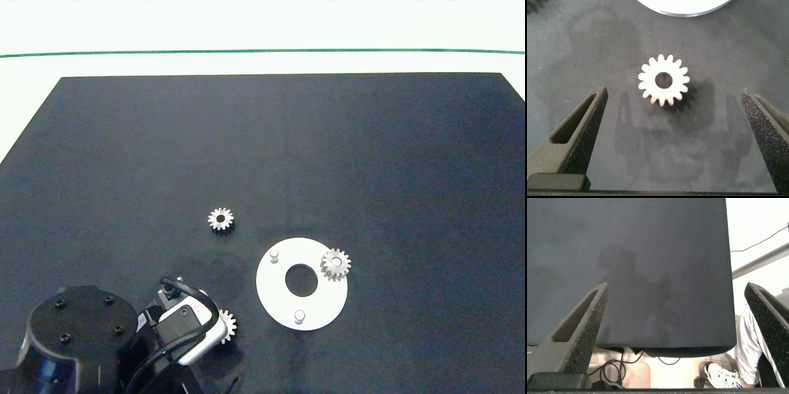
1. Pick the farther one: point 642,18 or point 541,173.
Point 642,18
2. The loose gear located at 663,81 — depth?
154 millimeters
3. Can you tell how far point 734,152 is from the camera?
168 millimeters
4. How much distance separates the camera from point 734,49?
164 millimeters
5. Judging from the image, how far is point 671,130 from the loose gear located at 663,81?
50 millimeters
